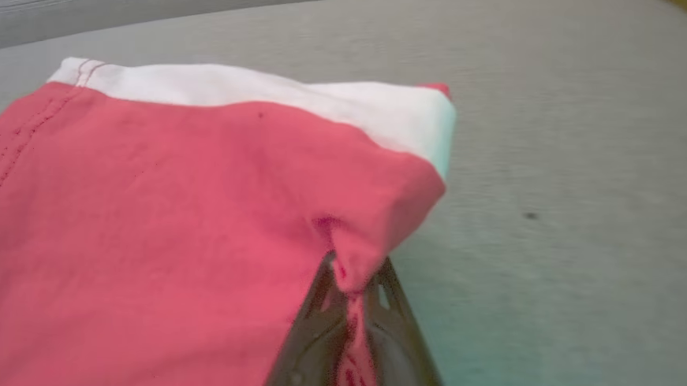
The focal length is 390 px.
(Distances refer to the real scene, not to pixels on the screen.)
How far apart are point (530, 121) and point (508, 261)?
83 millimetres

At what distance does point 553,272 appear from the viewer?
157mm

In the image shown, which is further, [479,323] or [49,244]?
[479,323]

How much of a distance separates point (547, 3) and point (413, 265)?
230 mm

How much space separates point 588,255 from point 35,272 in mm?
203

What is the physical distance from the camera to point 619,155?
189mm

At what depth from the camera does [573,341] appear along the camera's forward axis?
0.14 metres

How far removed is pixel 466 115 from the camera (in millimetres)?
207

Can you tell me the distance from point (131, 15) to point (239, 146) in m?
0.35

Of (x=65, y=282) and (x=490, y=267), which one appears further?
(x=490, y=267)

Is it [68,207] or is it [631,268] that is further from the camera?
[631,268]

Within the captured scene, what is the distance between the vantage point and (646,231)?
0.542 feet

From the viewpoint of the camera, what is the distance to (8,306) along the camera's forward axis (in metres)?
0.11

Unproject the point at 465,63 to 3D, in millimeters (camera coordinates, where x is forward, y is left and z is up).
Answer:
(232, -71, 75)

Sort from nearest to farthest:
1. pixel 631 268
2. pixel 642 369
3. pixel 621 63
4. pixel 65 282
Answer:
pixel 65 282
pixel 642 369
pixel 631 268
pixel 621 63

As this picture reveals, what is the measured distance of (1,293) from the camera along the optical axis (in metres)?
0.11

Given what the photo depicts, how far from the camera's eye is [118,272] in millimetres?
115

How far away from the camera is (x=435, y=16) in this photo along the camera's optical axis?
268mm

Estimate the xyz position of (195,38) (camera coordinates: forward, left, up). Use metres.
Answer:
(0.269, 0.099, 0.103)

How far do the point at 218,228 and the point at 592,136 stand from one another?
0.609 feet

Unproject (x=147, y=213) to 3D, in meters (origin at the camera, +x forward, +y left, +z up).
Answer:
(0.122, 0.061, -0.007)

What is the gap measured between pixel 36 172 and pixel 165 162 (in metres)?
0.04

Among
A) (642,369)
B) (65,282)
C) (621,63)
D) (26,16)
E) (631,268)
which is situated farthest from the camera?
(26,16)
